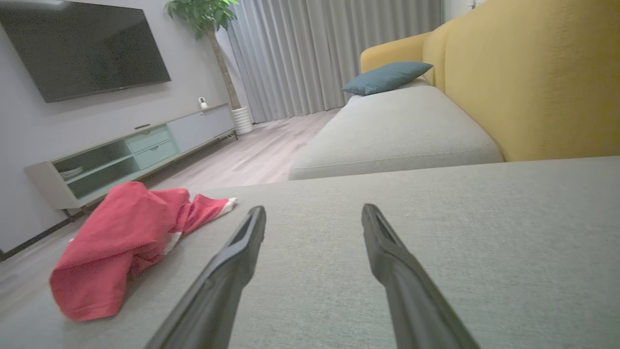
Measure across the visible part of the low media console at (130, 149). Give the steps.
Physical span ≈ 37.3 cm
Opposite edges: (125, 134), (140, 177)
Span in the image = √((140 - 125)² + (177 - 134)²) = 46 px
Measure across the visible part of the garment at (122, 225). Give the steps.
Physical span ≈ 10.7 cm
Opposite edges: (101, 202), (155, 262)
Span in the image = √((155 - 101)² + (262 - 202)²) = 81 px
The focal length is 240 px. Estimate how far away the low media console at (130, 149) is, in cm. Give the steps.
Distance from the camera = focal length · physical span / span in the image = 240 · 37.3 / 46 = 194.6 cm
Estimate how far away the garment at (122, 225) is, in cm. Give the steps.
Distance from the camera = focal length · physical span / span in the image = 240 · 10.7 / 81 = 31.7 cm
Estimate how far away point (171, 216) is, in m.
0.352
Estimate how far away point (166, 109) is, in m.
2.726
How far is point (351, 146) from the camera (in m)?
0.683
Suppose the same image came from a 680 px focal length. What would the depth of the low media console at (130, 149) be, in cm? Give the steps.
Distance from the camera = focal length · physical span / span in the image = 680 · 37.3 / 46 = 551.4 cm
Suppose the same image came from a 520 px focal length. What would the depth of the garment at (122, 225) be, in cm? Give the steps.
Distance from the camera = focal length · physical span / span in the image = 520 · 10.7 / 81 = 68.7 cm
